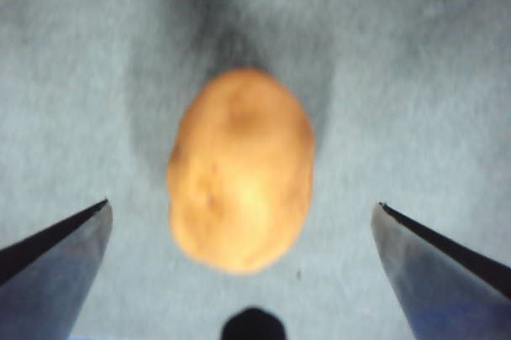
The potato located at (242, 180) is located 1.2 centimeters from the end effector's fingertips.
